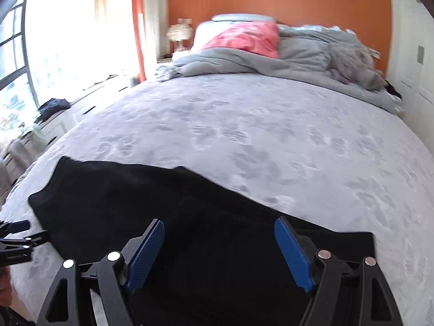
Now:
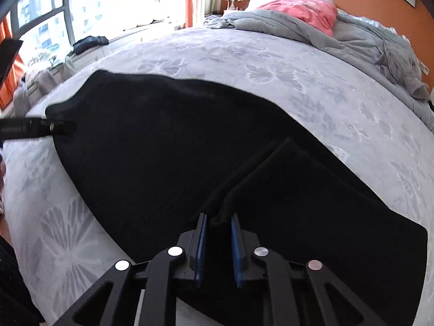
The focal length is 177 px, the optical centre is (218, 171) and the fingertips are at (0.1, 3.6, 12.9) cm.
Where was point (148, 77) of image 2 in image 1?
[103, 166]
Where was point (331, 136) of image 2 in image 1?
[275, 185]
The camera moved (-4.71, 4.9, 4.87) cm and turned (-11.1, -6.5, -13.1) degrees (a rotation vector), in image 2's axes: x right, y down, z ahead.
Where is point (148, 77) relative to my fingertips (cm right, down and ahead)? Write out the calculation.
Same point in image 1: (103, 166)
Lens distortion: too large to triangulate
Depth ~ 23.2 cm
Right of the camera ~ -10.9 cm
Down from the camera ~ -14.6 cm
Offset = (right, down, depth) - fingertips = (-10.9, -14.6, 23.2) - (0.1, 3.6, 12.9) = (-11.0, -18.2, 10.3) cm
Between the fingers? no
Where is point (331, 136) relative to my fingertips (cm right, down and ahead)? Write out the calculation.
Same point in image 1: (275, 185)
Lens distortion: too large to triangulate
Depth ~ 22.6 cm
Right of the camera ~ 17.4 cm
Down from the camera ~ -5.4 cm
Offset = (right, down, depth) - fingertips = (17.4, -5.4, 22.6) - (0.1, 3.6, 12.9) = (17.3, -9.0, 9.7) cm
Between the fingers? no
